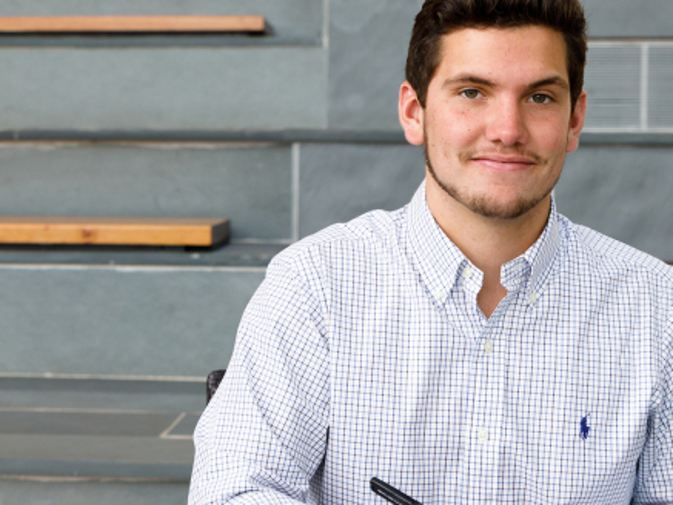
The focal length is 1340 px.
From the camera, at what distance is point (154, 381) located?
95.8 inches

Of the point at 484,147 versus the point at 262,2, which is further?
the point at 262,2

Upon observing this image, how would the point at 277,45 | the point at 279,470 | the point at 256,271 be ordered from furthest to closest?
the point at 277,45, the point at 256,271, the point at 279,470

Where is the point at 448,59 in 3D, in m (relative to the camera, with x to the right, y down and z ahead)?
(0.11, -0.19, 1.31)

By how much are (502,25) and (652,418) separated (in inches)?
16.5

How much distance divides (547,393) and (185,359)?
1.21 meters

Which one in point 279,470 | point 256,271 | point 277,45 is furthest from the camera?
point 277,45

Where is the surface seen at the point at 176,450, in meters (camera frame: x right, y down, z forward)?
(-0.22, 0.28, 1.85)

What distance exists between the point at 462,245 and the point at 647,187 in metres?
1.31

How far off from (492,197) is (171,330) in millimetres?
1229

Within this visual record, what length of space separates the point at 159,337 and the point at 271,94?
940mm

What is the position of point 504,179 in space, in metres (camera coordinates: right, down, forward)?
(0.16, -0.07, 1.29)

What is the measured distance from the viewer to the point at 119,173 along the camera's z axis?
9.05 ft

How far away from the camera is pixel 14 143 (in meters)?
2.71

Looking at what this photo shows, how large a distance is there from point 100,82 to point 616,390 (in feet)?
6.77

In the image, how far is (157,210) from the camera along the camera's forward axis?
276 centimetres

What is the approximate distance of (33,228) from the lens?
7.92ft

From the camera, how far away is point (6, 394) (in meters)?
2.27

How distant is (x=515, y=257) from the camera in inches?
54.0

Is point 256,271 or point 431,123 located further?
point 256,271

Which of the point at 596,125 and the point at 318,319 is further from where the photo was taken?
the point at 596,125

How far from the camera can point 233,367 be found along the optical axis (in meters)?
1.31

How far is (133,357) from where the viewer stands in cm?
244
